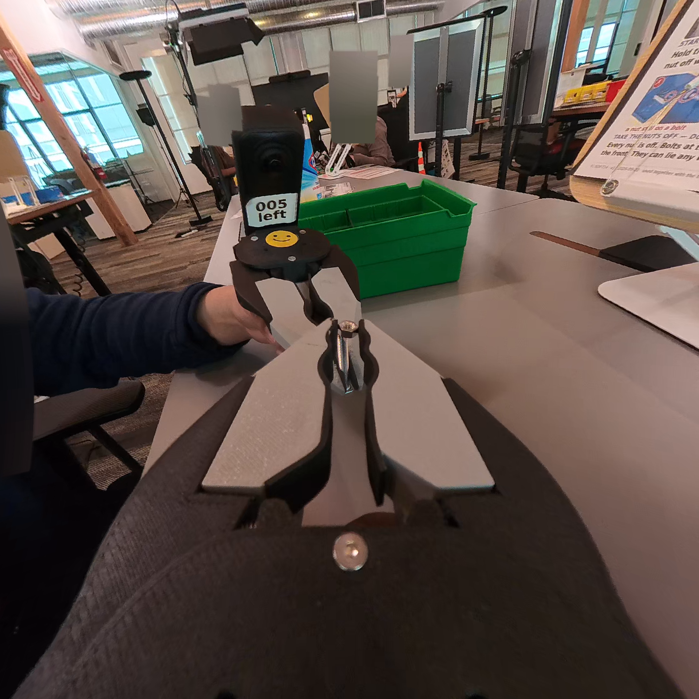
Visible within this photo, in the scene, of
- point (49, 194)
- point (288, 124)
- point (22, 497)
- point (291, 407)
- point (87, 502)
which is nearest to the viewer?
point (291, 407)

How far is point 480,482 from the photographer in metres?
0.065

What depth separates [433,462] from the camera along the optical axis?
6.9 cm

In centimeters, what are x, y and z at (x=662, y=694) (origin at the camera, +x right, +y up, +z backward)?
(4.2, -4.6, -3.9)

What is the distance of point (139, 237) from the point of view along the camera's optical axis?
15.331 ft

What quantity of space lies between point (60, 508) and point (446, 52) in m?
1.510

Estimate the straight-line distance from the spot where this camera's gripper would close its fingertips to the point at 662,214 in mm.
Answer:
270

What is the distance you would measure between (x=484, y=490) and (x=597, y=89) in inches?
131.63

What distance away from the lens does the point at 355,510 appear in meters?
0.195

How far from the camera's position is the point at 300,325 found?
0.183m

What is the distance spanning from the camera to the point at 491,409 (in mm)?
241

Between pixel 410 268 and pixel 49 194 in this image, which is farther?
pixel 49 194

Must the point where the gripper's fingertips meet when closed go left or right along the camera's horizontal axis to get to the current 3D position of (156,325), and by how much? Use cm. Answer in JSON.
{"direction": "left", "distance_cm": 21.8}

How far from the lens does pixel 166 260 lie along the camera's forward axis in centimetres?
349.8

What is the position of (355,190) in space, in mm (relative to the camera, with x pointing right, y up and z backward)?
(21, 581, -1075)

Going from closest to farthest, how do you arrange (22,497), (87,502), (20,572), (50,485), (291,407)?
(291,407), (20,572), (22,497), (50,485), (87,502)

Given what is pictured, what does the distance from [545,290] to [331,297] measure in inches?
12.02

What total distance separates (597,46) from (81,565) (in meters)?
8.315

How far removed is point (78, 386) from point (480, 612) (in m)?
0.474

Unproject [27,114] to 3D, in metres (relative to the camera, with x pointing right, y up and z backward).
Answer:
(-4.511, 3.293, -4.104)

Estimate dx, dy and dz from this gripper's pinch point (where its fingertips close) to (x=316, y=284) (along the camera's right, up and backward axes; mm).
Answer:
(-23, 32, -57)

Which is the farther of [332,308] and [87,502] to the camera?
[87,502]

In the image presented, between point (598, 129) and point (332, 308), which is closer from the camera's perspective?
point (332, 308)

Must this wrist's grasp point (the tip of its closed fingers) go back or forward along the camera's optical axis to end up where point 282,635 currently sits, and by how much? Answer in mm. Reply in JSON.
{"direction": "back", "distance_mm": 112}

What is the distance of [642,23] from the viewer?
14.646 ft

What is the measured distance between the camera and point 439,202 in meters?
0.457

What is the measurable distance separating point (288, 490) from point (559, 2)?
3.755 feet
